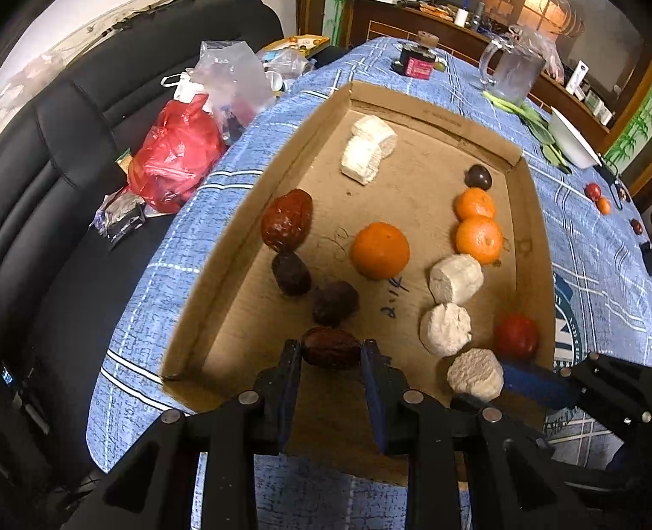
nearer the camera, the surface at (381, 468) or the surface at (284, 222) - the surface at (381, 468)
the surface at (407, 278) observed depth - 16.0 cm
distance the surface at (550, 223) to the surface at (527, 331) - 17.6 cm
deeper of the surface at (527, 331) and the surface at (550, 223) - the surface at (550, 223)
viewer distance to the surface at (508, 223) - 20.1 cm
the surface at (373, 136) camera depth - 18.5 cm
